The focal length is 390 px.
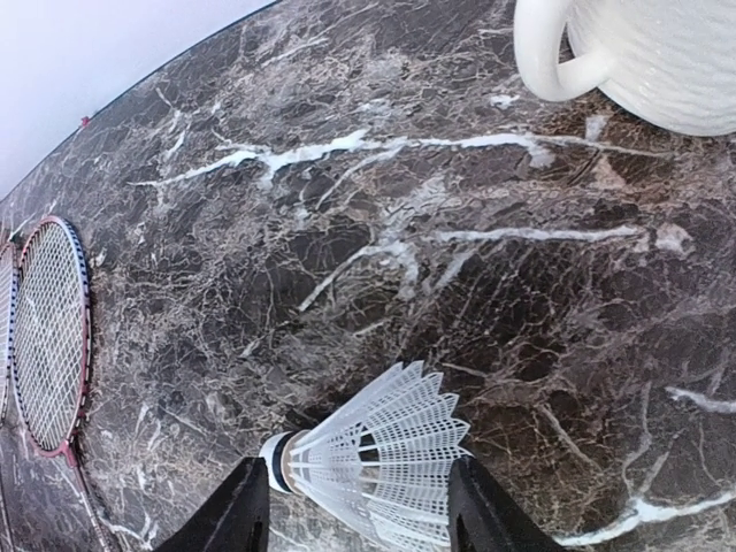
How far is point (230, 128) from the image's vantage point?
0.728ft

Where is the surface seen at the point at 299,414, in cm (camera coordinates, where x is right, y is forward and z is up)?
(-2.5, 16.5, -6.1)

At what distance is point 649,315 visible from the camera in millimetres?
116

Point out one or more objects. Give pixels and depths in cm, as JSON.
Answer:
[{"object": "white shuttlecock", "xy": [374, 466], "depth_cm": 13.6}, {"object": "cream mug", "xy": [644, 59], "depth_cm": 9.8}]

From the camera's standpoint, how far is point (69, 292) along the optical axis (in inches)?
10.64

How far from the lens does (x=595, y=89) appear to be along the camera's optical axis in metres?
0.14

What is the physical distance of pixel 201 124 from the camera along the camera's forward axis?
23.6cm

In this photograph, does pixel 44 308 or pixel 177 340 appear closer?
pixel 177 340

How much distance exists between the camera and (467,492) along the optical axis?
0.08m

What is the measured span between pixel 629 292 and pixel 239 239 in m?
0.18

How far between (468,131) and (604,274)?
0.08 metres

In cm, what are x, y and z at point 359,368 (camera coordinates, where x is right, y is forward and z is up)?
(0.1, 15.8, -3.7)

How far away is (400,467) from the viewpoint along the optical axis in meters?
0.14

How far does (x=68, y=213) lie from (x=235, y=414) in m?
0.28

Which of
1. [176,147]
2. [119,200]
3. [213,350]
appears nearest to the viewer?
[213,350]

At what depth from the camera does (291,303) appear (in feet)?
0.58

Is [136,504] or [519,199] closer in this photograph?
[519,199]

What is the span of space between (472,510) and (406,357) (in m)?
0.08
